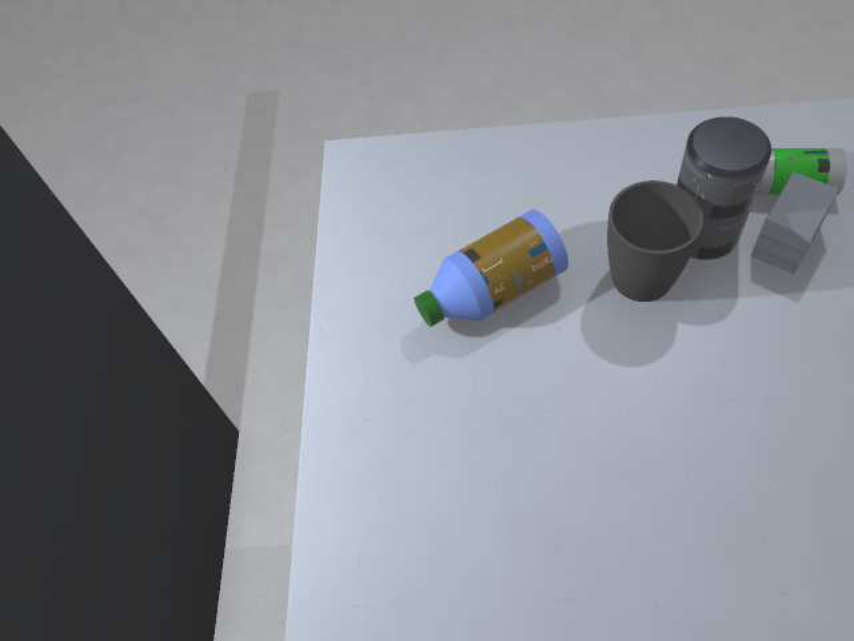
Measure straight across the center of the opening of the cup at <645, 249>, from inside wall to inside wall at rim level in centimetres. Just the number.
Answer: 7
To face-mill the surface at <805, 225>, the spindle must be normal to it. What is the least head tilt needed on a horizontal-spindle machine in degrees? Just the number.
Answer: 89
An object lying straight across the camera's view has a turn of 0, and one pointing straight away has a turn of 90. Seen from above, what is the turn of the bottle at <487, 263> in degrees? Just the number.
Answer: 31
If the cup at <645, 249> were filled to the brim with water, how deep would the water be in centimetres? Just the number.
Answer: 8
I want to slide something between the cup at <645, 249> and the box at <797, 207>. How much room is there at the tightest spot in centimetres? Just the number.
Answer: 6
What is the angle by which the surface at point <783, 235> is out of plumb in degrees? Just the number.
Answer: 1
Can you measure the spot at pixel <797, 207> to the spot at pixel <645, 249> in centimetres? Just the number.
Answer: 13
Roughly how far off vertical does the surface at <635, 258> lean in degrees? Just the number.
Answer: 2
